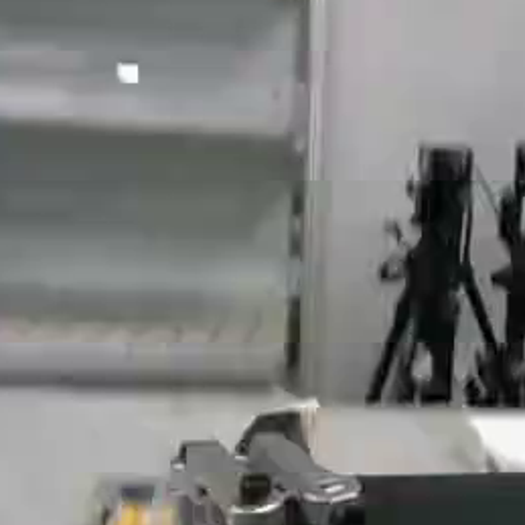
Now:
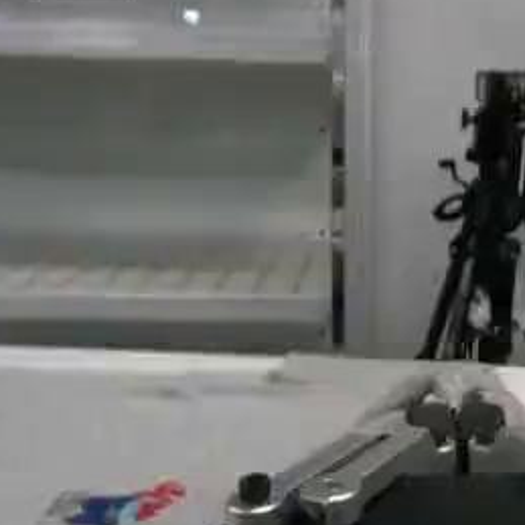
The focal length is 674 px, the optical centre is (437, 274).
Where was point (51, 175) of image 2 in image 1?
[0, 231]
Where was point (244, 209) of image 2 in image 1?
[194, 268]
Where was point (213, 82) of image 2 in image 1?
[169, 146]
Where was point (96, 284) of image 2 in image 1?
[49, 339]
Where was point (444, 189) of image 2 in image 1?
[389, 252]
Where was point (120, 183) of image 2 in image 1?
[70, 240]
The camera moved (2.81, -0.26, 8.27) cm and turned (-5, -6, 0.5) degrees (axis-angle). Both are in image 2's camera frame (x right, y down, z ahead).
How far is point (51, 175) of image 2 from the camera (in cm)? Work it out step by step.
Same point in image 1: (0, 231)
Lens distortion: too large to triangulate
Estimated depth ≈ 128.0 cm
